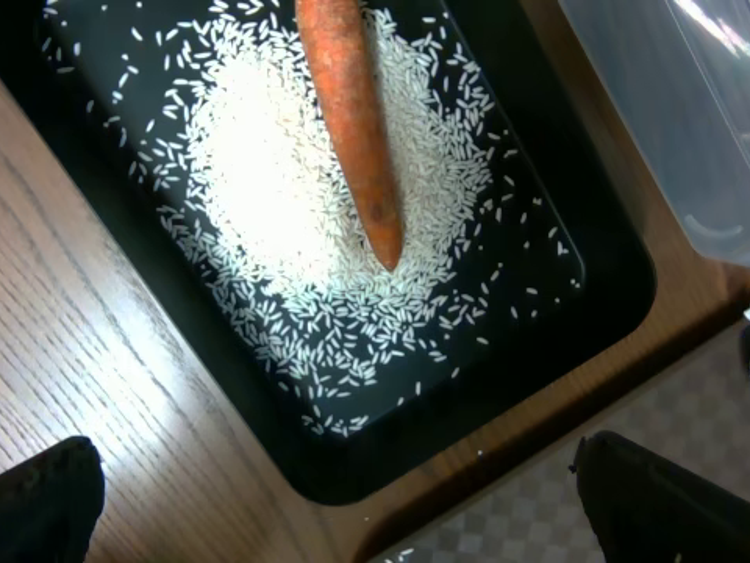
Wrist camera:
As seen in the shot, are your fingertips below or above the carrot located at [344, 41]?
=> below
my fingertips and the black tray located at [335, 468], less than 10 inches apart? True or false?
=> true
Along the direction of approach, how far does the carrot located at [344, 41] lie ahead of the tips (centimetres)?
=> roughly 15.7 centimetres
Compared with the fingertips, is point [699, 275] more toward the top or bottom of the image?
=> top
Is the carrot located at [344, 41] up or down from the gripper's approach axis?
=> up
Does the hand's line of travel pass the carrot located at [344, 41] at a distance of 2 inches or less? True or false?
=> false
